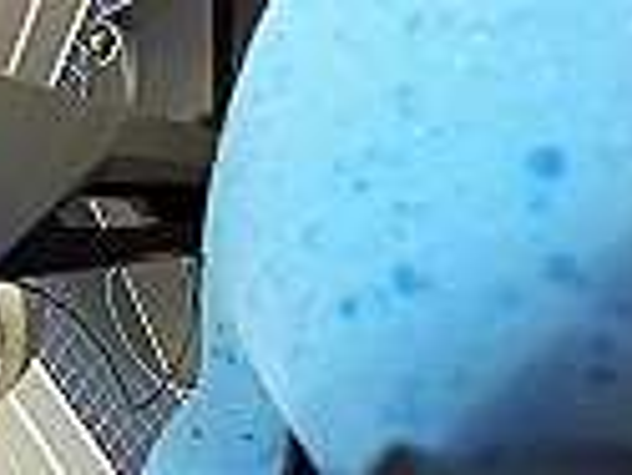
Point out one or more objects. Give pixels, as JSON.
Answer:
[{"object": "bright blue sponge", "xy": [457, 229]}]

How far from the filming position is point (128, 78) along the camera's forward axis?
56.8 cm

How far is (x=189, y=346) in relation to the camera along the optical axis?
51.7cm

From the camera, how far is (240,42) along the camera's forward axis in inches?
21.24

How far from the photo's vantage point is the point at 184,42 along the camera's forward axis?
1.740 feet

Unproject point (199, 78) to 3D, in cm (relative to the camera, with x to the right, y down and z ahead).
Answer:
(-14.1, -19.3, 52.1)

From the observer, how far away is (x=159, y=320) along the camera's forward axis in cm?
53.8

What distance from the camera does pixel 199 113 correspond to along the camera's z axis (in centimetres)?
51.4

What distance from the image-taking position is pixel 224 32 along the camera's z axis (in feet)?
1.752

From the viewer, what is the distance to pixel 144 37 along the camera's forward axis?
557 mm
